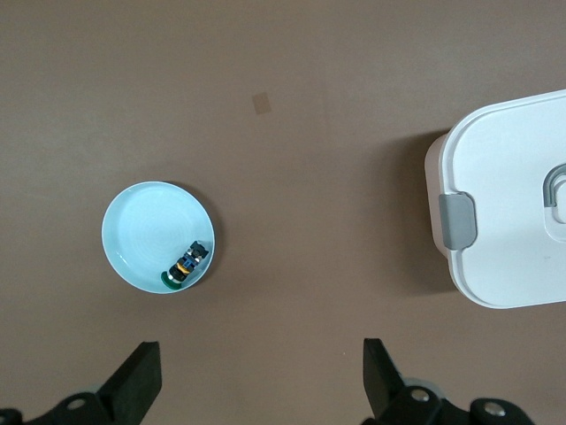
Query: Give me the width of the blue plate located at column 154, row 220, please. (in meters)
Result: Approx. 0.187 meters
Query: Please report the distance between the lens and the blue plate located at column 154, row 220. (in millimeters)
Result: Approx. 565 millimeters
